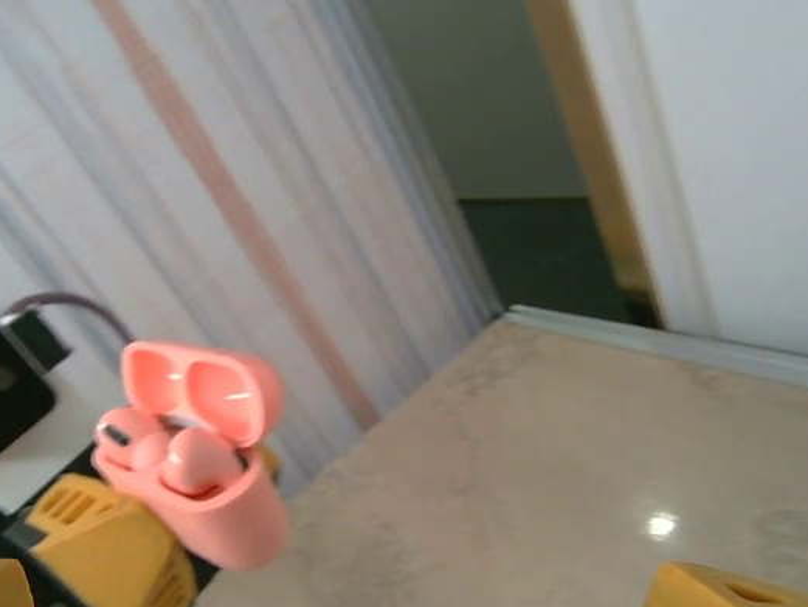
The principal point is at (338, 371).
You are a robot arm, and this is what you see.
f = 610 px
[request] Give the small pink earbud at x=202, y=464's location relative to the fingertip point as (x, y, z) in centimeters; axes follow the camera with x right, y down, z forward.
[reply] [-3.1, -1.5, 4.2]
